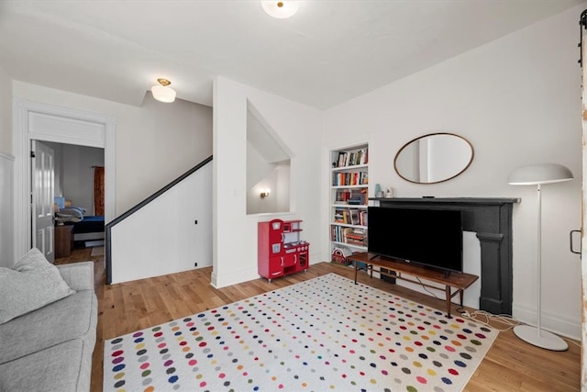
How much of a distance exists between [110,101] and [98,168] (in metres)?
4.53

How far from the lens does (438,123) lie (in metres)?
2.91

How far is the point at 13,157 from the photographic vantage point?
3.29 meters

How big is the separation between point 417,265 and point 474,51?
8.00 ft

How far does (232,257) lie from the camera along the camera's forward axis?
332 cm

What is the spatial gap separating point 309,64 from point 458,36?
153 centimetres

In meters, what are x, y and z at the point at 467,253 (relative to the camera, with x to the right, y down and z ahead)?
(1.91, 0.64, 2.66)

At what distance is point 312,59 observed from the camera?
9.19ft

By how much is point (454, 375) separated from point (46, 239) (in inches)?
227

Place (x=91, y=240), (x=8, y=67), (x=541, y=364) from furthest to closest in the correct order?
1. (x=91, y=240)
2. (x=8, y=67)
3. (x=541, y=364)

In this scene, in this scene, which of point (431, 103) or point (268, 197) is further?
point (268, 197)

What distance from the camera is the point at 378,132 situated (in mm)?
3551

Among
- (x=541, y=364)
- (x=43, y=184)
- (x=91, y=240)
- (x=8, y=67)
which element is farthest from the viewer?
(x=91, y=240)

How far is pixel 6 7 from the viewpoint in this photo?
6.61 feet

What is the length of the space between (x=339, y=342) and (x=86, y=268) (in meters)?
2.20

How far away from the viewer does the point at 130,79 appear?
3285 mm

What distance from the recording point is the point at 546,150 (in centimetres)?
220

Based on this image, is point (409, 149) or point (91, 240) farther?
point (91, 240)

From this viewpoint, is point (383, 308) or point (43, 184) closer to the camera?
point (383, 308)

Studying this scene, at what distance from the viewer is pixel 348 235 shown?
4.06 meters

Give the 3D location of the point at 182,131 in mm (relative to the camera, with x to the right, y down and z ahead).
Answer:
(-2246, -1305, 4922)

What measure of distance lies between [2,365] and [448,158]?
377cm

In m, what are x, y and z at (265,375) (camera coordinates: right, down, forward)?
(-0.19, 1.20, 1.63)
